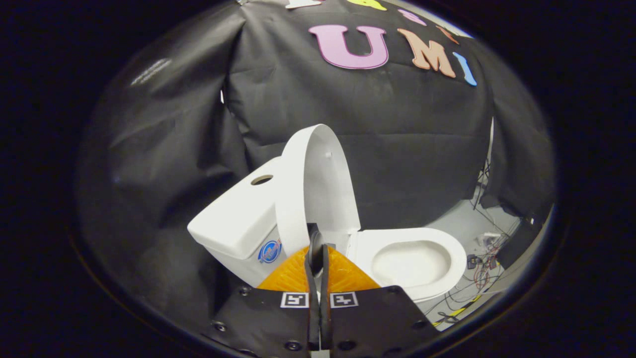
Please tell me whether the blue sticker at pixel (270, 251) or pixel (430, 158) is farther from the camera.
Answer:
pixel (430, 158)
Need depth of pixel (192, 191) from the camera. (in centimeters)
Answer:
27.2
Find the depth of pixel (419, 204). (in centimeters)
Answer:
78.9
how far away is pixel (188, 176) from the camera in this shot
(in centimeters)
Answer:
26.0
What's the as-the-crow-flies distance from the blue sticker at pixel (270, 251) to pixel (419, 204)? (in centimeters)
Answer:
84.7
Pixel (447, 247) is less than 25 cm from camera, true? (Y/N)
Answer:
N
